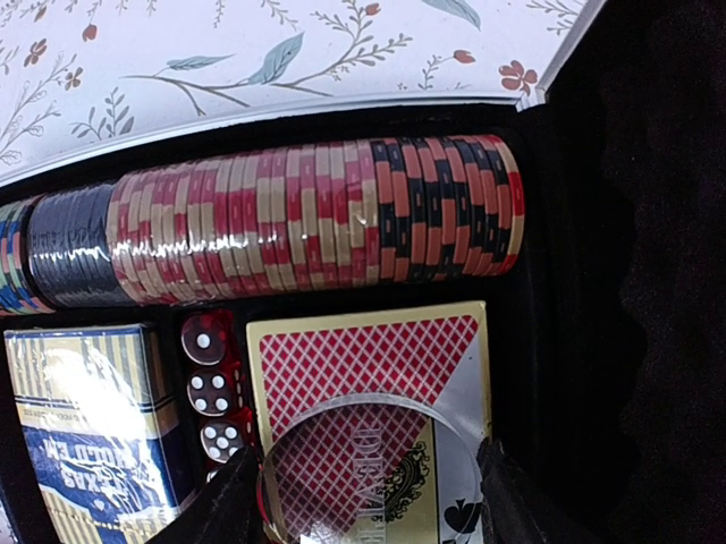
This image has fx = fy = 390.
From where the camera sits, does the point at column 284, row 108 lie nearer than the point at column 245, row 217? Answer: nope
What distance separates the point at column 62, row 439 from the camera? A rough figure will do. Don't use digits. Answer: four inches
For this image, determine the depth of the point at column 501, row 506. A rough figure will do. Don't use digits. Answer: three inches
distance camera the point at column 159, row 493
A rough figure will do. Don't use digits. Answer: four inches
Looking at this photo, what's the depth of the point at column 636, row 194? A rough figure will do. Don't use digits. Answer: three inches
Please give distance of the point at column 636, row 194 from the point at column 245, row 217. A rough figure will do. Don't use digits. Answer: four inches
